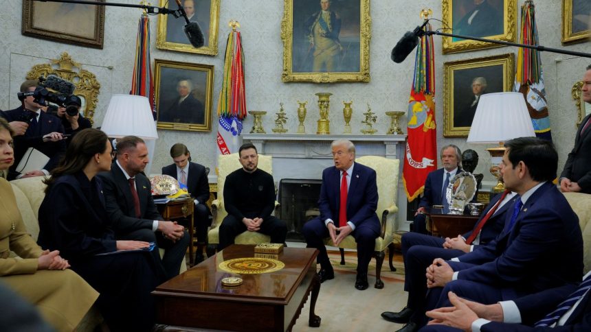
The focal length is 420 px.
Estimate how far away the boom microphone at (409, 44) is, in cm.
294.1
